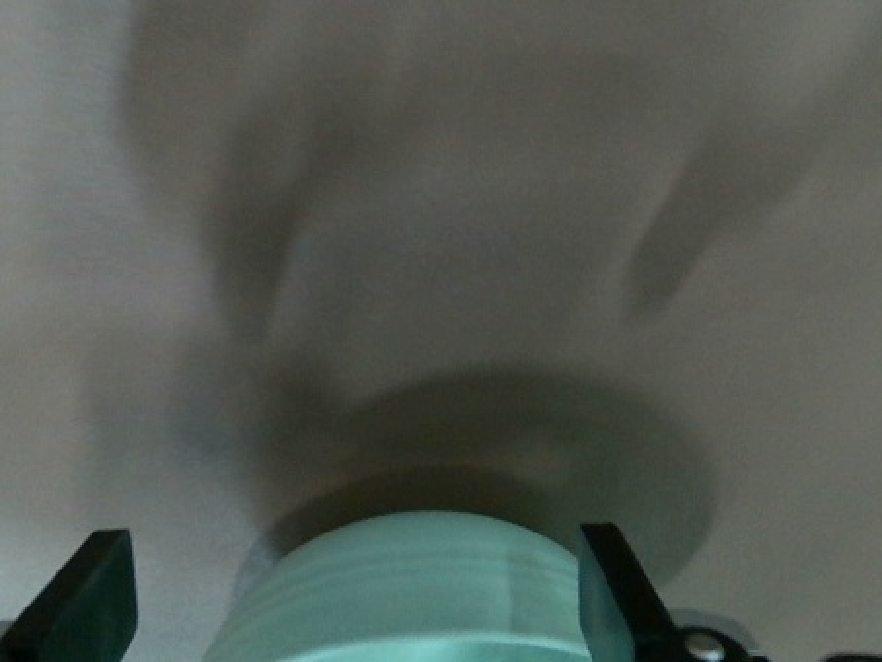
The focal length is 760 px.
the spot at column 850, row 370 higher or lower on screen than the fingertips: higher
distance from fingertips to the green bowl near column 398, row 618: 19 mm
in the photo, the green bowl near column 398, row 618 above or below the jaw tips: below
